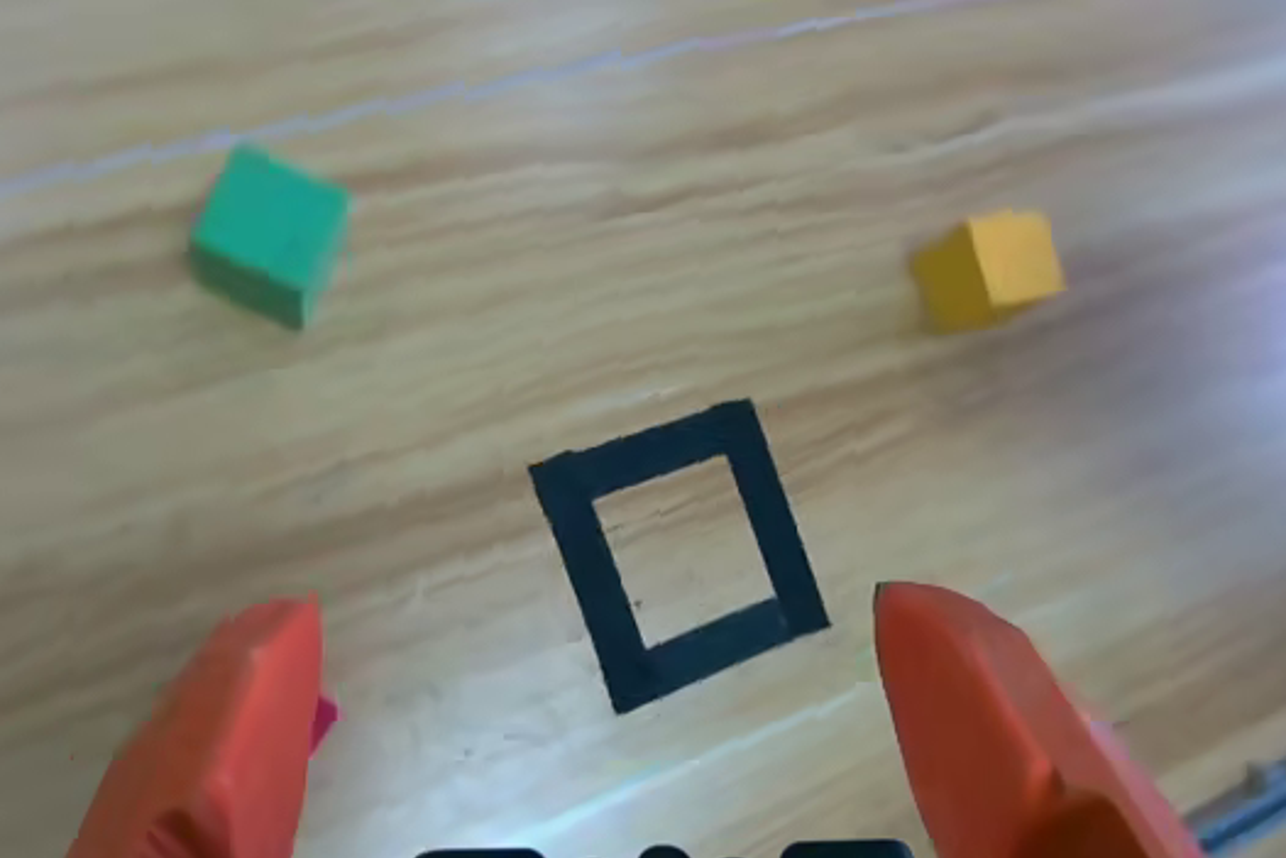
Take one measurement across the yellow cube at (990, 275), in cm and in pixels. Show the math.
Actual size: about 4.2 cm
Edges: (964, 221), (1008, 313)
Apparent size = sqrt((1008 - 964)^2 + (313 - 221)^2) = 102 px
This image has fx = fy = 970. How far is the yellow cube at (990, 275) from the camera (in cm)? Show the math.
Distance from the camera = focal length * actual size / apparent size = 970 * 4.2 / 102 = 39.9 cm
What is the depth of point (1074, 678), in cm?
42.9
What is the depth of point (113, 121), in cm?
35.0
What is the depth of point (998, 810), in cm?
10.3
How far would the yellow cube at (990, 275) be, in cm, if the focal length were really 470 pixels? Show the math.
Distance from the camera = focal length * actual size / apparent size = 470 * 4.2 / 102 = 19.4 cm
